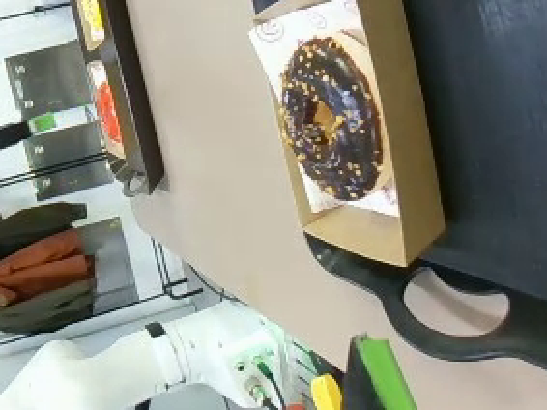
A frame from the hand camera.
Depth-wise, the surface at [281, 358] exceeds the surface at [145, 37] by 25.0 centimeters.
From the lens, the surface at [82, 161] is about 422.8 centimeters away.
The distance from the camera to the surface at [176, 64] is 76.1 centimeters.
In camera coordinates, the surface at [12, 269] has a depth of 394.8 centimeters.
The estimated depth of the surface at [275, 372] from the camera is 109.7 centimeters.
